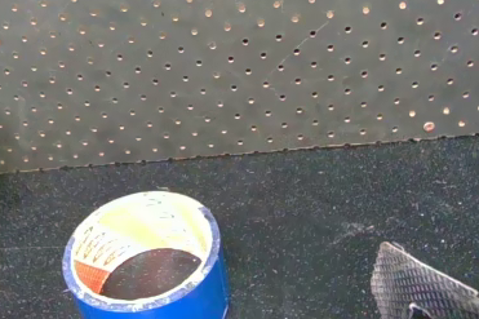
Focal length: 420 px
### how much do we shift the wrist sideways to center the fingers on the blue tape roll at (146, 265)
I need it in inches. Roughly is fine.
left 1

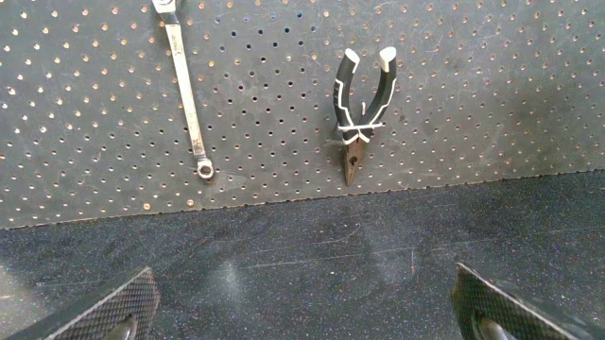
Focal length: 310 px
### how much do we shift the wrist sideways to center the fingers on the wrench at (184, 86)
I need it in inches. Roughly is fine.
left 5

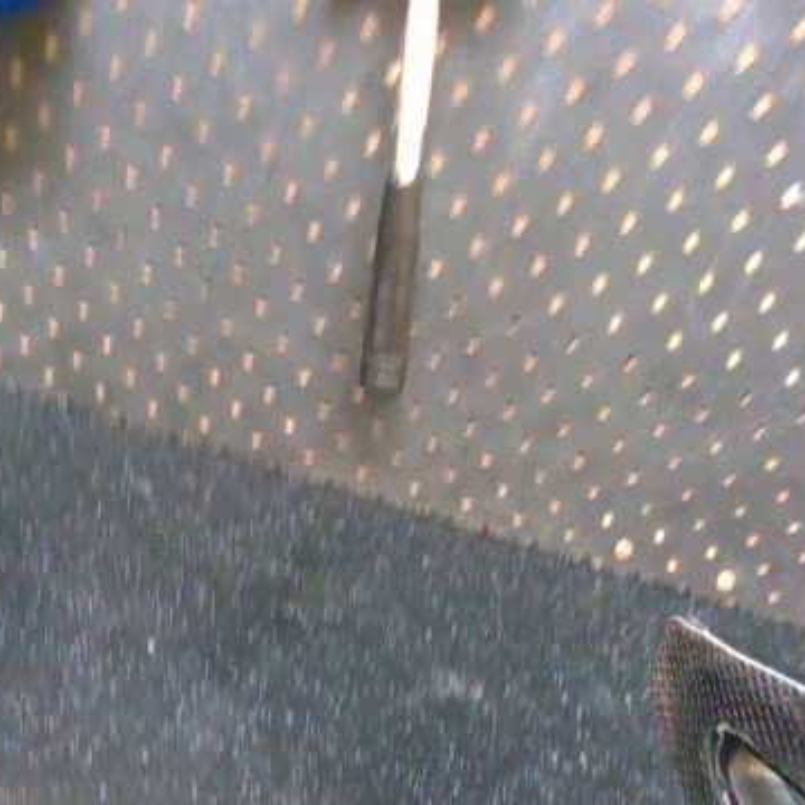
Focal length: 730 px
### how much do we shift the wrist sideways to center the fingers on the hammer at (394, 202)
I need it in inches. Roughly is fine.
right 1

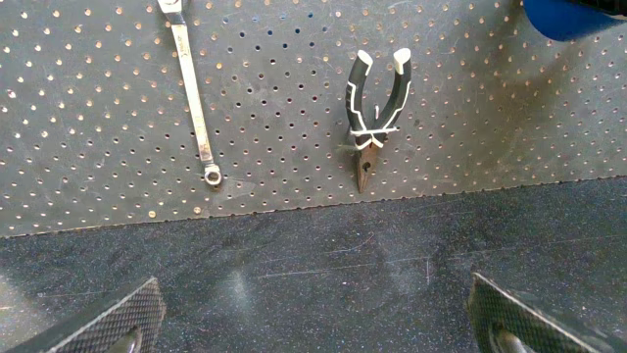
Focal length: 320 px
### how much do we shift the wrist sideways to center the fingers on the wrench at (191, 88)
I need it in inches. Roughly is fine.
left 5

